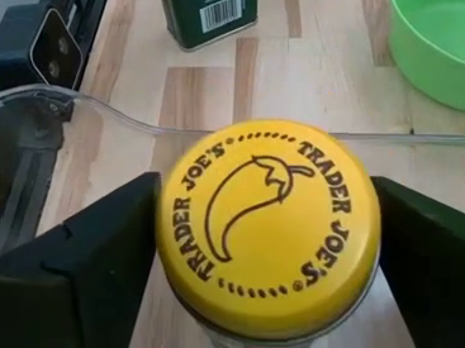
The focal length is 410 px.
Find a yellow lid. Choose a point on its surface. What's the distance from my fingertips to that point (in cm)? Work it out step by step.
Where the fingertips would meet: pixel (266, 193), depth ≈ 10.9 cm
Yellow lid: pixel (270, 223), depth ≈ 8.3 cm
Forward = object depth - fingertip depth = 8.3 - 10.9 = -2.6 cm
Right of the fingertips ≈ -0.2 cm
Down from the fingertips ≈ 0.2 cm
Distance = √(forward² + right² + down²) = √((-2.6)² + (-0.2)² + 0.2²) = 2.6 cm
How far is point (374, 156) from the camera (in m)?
0.222
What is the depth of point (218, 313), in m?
0.077
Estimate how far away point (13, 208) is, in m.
0.216
